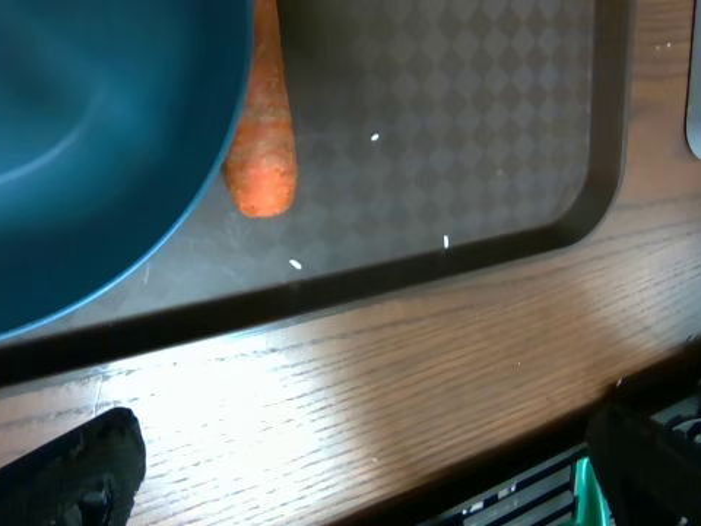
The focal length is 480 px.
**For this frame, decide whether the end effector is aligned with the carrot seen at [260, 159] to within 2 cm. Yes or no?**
no

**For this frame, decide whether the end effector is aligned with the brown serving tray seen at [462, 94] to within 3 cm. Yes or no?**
no

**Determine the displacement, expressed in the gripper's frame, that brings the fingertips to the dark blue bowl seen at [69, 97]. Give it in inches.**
Measured from the fingertips in the gripper's own frame, the dark blue bowl seen at [69, 97] lies 4.2 in left, 2.0 in up and 4.3 in forward.

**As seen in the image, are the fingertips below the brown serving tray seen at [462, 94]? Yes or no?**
Yes.

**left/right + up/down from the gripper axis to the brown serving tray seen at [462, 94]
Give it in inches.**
The in-plane displacement from the gripper axis to the brown serving tray seen at [462, 94] amounts to 1.9 in right and 1.8 in up.

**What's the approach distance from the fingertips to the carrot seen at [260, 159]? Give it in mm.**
Around 104 mm to go.

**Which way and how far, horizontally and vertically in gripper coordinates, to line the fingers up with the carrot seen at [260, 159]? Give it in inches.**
The sideways and vertical offset from the gripper's axis to the carrot seen at [260, 159] is 1.5 in left and 1.2 in up.

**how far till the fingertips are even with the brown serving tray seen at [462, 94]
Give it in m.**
Something like 0.179 m.

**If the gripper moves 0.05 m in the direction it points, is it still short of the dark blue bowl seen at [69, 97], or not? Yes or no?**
yes

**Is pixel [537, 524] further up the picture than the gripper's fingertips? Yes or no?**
No.

